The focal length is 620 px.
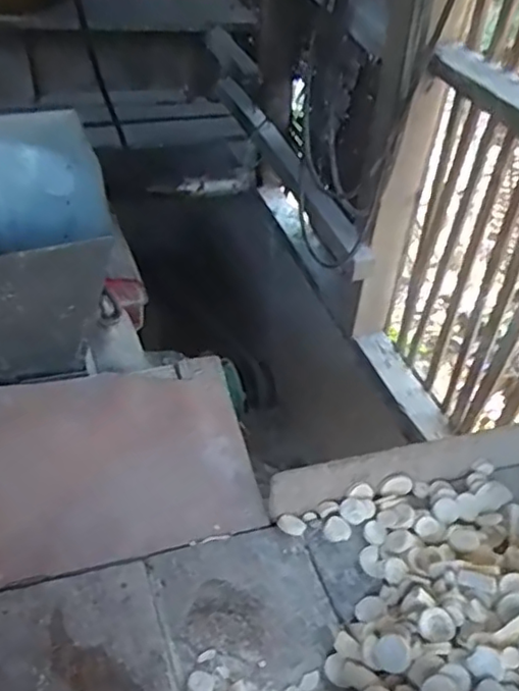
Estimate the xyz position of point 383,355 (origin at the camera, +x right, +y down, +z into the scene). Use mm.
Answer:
(293, 28, 1484)

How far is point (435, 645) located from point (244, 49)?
1.932m

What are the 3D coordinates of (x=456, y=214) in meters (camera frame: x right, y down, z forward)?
(0.376, -0.244, 1.243)

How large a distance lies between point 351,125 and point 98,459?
104.3 centimetres

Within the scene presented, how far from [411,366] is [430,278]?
8.20 inches

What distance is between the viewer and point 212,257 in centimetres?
195.3

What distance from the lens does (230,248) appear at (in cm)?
193.1

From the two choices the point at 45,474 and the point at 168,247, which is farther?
the point at 168,247

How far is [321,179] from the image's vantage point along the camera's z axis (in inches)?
60.71

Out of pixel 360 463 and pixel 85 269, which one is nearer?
pixel 85 269

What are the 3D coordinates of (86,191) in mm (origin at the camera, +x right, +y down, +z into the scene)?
(-208, -181, 770)

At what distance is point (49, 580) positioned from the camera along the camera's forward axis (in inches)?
23.08

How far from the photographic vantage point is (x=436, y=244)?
1283 mm

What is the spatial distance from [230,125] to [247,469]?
1707mm

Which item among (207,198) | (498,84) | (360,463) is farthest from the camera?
(207,198)

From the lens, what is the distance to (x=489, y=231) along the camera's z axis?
3.737 ft

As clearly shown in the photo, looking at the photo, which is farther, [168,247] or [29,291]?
[168,247]

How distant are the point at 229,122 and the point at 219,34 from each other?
0.888ft

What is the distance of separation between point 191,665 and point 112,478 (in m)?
0.217

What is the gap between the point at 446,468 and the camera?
744 mm

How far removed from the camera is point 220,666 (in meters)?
0.544

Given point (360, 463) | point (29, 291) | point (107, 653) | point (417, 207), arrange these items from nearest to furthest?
point (107, 653)
point (29, 291)
point (360, 463)
point (417, 207)

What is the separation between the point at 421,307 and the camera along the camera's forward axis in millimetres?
1375
